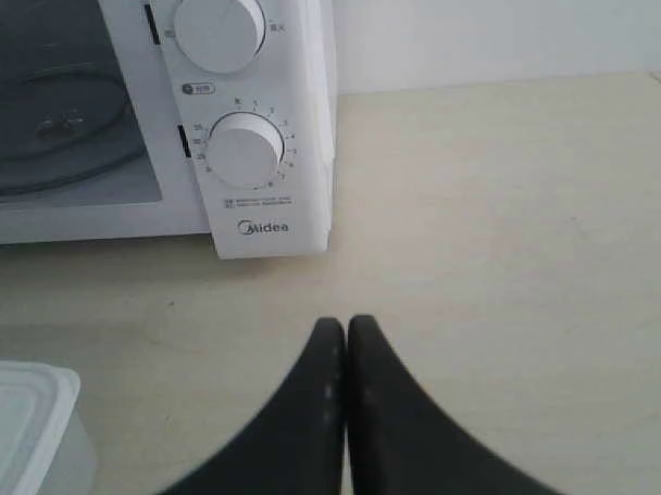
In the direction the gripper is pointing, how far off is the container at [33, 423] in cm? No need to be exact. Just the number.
10
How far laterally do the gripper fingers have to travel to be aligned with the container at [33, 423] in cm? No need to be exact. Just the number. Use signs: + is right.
-14
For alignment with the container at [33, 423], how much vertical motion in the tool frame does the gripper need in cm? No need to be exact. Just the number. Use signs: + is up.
-10
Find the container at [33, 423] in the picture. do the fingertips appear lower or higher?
higher
